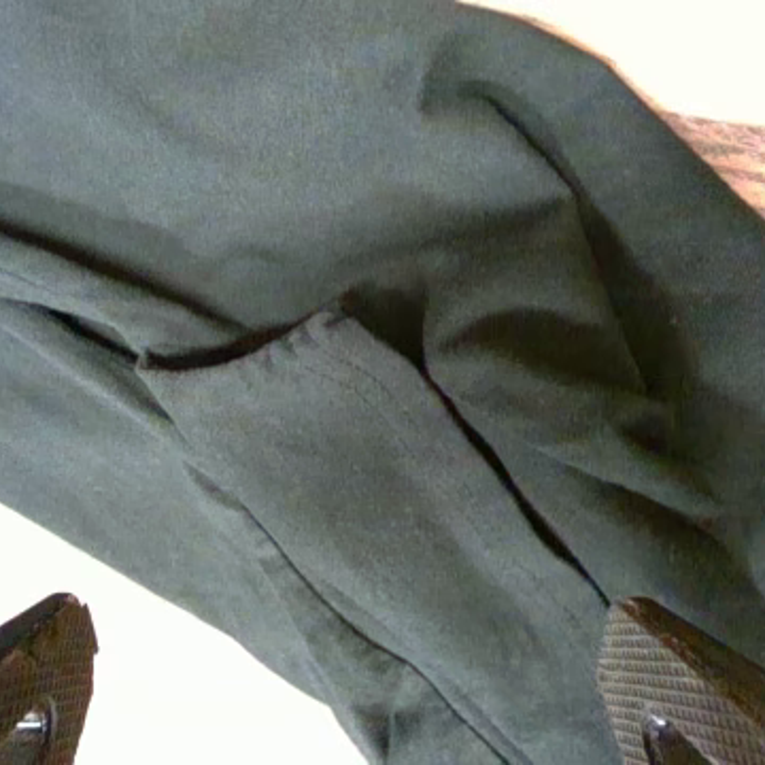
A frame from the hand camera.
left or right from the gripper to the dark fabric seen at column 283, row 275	left
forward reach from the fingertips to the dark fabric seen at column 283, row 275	5.0 in
